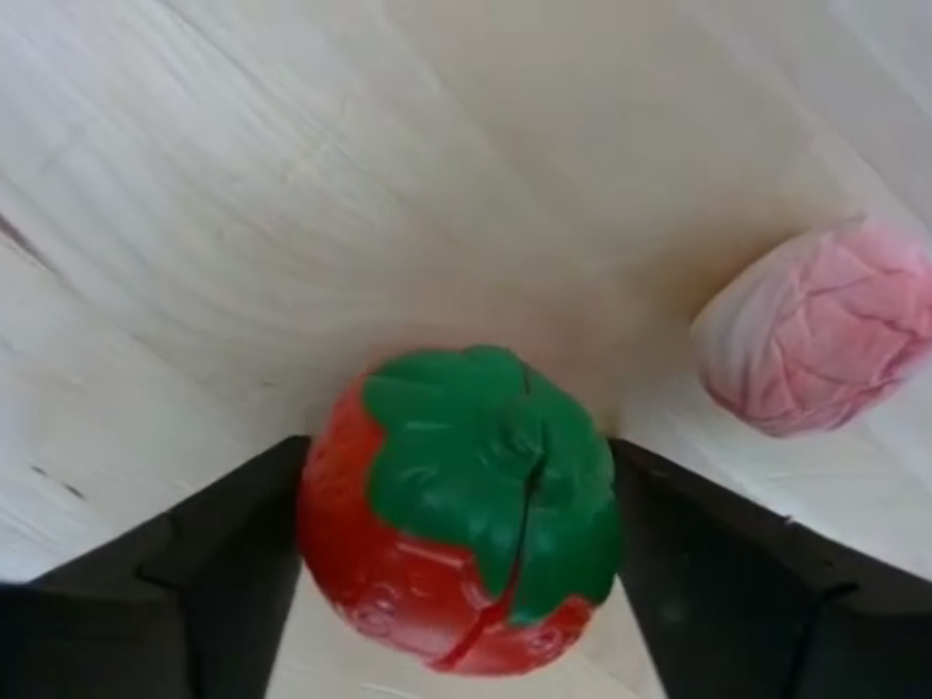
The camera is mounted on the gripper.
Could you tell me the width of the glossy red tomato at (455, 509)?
Around 1.6 in, I'd say.

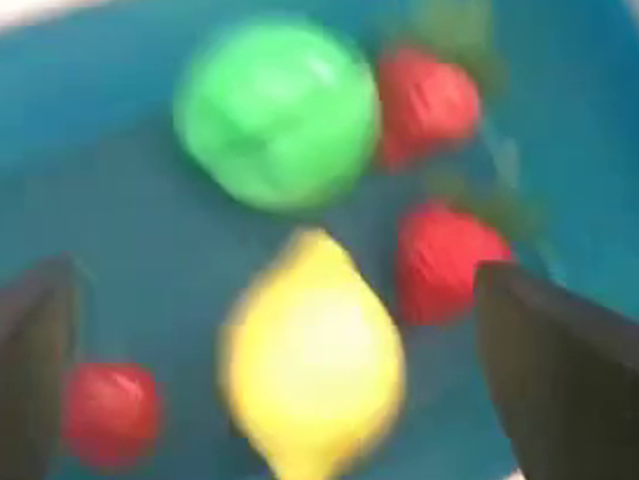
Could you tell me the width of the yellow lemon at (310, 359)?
Around 1.8 in, I'd say.

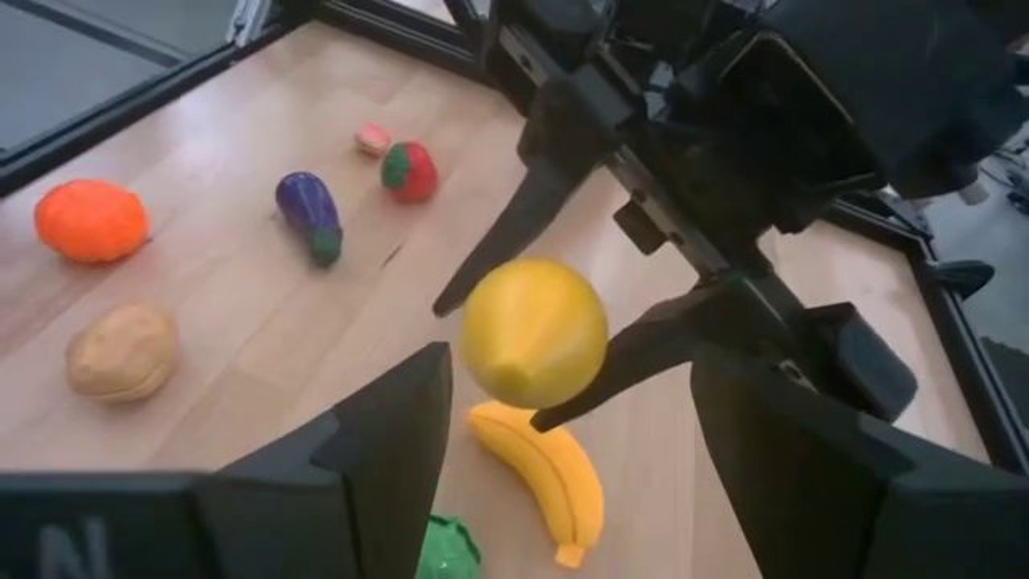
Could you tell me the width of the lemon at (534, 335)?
Around 1.6 in, I'd say.

